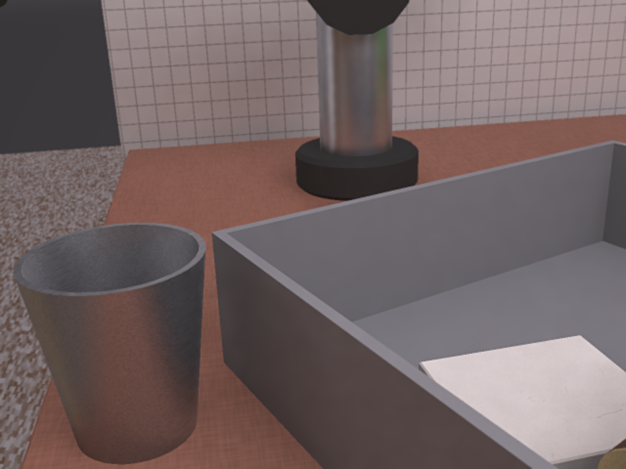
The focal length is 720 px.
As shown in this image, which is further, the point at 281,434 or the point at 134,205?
the point at 134,205

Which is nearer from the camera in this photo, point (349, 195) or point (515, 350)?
point (515, 350)

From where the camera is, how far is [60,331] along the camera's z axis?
11.00 inches

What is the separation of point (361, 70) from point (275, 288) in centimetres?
34.8

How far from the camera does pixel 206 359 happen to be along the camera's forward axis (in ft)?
1.279

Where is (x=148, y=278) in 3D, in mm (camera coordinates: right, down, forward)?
(-79, 21, 344)

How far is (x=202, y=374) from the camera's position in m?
0.375

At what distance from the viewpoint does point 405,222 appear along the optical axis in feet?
1.363

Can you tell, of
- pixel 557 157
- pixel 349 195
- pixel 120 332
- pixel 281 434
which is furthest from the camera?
pixel 349 195

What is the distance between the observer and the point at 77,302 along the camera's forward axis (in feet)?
0.885

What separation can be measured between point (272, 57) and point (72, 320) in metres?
0.617

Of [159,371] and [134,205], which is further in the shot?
[134,205]

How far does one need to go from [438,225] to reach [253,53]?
47.8cm

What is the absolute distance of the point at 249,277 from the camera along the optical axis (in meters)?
0.328

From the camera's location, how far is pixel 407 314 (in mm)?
423

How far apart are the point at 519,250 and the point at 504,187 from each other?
0.050 m

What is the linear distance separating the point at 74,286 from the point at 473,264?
0.803ft

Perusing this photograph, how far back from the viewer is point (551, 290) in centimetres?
44.5

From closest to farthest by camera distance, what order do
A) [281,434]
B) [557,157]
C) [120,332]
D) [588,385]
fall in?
1. [120,332]
2. [588,385]
3. [281,434]
4. [557,157]

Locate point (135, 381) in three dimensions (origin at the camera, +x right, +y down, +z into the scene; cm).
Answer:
(-7.2, 6.0, 29.1)

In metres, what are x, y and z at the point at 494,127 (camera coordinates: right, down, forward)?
(0.219, -0.129, 0.869)

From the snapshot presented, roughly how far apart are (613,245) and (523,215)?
89 millimetres

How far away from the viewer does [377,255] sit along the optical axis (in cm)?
41.2
